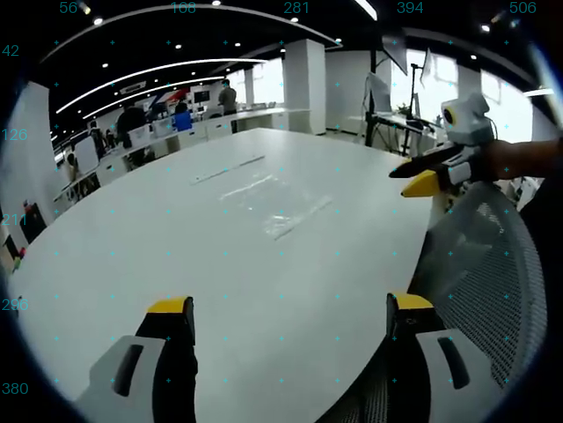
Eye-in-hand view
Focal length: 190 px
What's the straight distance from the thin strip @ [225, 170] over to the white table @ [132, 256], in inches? 16.0 in
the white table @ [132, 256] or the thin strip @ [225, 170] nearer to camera the white table
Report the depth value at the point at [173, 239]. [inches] 12.4 in
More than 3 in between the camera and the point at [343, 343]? yep
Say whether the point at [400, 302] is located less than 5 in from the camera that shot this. yep
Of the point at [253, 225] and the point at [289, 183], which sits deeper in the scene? the point at [289, 183]
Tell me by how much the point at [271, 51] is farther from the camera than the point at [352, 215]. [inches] 144.8 in
